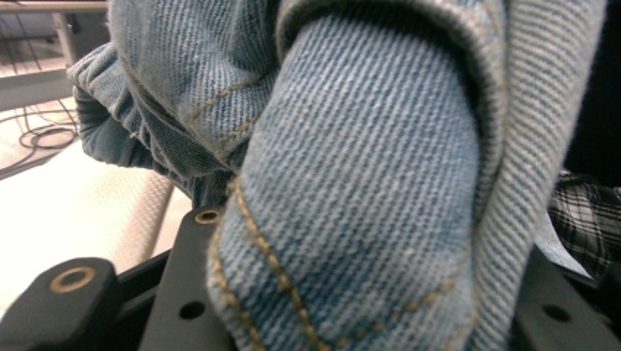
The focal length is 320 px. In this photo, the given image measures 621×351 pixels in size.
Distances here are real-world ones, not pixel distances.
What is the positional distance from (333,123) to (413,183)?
0.058 feet

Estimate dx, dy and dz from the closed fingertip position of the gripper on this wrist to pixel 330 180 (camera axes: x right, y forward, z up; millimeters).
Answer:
(-7, -57, 6)

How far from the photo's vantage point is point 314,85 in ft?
0.190

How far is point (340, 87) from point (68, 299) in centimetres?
6.9

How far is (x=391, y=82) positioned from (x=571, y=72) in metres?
0.034

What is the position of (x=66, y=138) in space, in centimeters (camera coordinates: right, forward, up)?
(-130.2, 168.7, 19.7)

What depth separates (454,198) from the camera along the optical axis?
0.057m

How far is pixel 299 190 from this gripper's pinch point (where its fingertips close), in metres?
0.058

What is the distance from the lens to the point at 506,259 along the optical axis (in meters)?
0.060

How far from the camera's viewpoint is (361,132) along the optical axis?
0.056 meters

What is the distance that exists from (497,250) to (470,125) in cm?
2.5

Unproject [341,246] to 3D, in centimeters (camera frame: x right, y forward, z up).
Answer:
(0.6, 5.5, -1.2)

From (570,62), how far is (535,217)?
29 mm

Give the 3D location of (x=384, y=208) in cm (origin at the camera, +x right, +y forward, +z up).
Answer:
(1.3, 5.4, -0.6)

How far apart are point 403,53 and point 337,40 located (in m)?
0.012

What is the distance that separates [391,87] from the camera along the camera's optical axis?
56 mm

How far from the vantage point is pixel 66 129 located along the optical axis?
1755mm

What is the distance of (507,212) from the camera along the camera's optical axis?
6.0 cm

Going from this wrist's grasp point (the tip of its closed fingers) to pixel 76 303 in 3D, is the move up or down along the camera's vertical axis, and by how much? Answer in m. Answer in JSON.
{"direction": "down", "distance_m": 0.019}

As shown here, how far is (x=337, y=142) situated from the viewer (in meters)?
0.056

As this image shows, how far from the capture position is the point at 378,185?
2.15 inches
